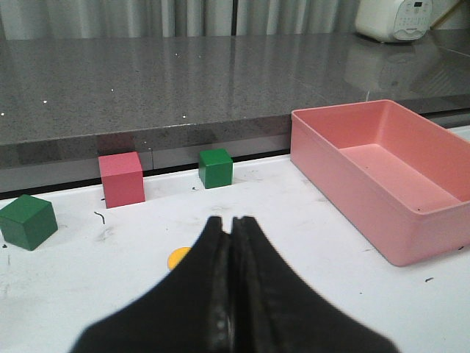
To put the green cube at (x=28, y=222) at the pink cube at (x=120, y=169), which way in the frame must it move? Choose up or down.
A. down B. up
B.
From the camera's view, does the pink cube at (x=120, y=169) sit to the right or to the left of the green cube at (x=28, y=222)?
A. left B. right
B.
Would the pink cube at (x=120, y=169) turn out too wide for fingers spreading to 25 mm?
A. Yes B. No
A.
